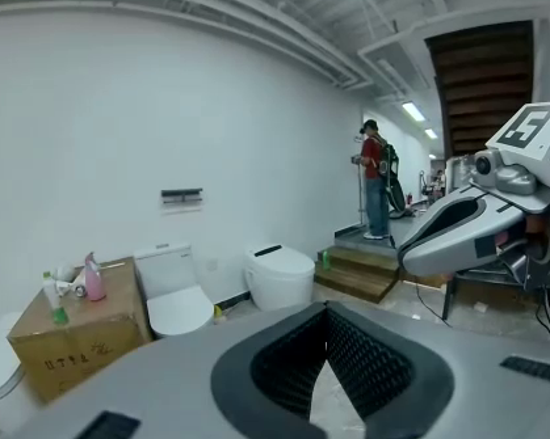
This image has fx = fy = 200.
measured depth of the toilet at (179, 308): 1.17 metres
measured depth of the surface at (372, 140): 2.22 metres
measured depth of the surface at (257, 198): 1.99 metres
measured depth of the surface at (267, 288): 1.60 metres
